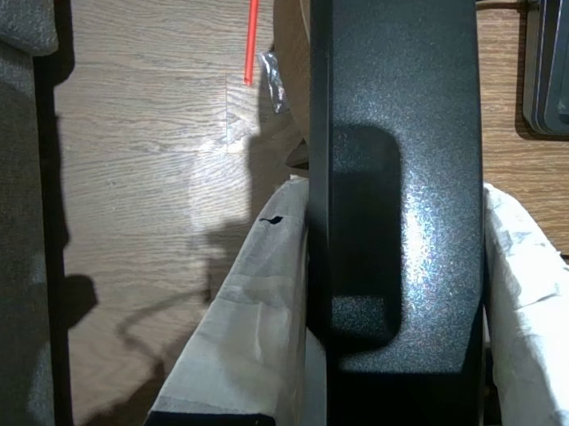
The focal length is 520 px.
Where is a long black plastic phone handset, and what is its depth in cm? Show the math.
Position in the image: (391, 129)
Edge pixels: (307, 209), (481, 207)
Size in pixels = √((481 − 307)² + (209 − 207)²) = 174 px
Physical size ≈ 3.3 cm
Distance = focal length × physical size ÷ size in pixels = 520 × 3.3 ÷ 174 = 9.9 cm
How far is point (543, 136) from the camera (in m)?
0.34
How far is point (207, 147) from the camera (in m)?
0.86
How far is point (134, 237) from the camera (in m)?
0.84
